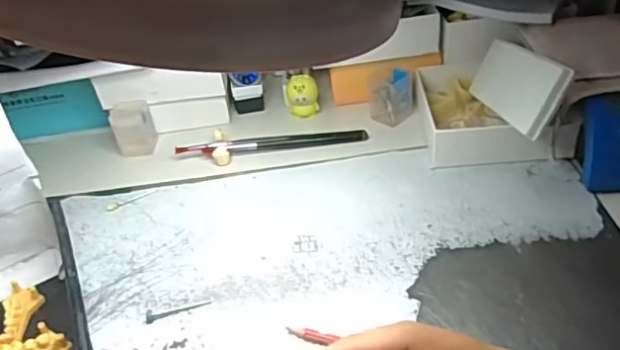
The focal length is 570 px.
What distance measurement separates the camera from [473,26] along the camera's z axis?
0.57 meters

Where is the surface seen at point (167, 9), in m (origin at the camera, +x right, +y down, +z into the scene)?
(-0.046, -0.054, 0.185)

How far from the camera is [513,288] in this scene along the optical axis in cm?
40.5

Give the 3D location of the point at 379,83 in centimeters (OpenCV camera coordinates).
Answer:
(7.2, -9.5, 59.2)

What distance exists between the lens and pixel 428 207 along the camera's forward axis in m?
0.48

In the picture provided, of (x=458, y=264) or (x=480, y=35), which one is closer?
(x=458, y=264)

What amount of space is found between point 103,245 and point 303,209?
177mm

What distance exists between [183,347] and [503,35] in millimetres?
412

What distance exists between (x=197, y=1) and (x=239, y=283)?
0.29m

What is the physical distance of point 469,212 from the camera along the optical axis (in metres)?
0.47

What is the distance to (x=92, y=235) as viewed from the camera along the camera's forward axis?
1.652ft

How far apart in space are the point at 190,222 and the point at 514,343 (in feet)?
0.92

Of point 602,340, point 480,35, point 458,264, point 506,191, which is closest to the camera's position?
point 602,340

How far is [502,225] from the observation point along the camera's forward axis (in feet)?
1.49

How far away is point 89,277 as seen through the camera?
464mm

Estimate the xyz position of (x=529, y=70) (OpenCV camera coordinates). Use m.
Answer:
(0.178, -0.084, 0.461)

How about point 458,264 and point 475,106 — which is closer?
point 458,264

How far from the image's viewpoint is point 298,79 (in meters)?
0.60

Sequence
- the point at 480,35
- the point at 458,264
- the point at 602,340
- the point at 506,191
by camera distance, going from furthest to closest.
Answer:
the point at 480,35 → the point at 506,191 → the point at 458,264 → the point at 602,340

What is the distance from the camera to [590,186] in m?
0.47

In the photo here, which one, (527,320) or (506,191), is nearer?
(527,320)

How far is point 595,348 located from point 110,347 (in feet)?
1.07

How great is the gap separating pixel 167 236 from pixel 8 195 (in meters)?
0.13
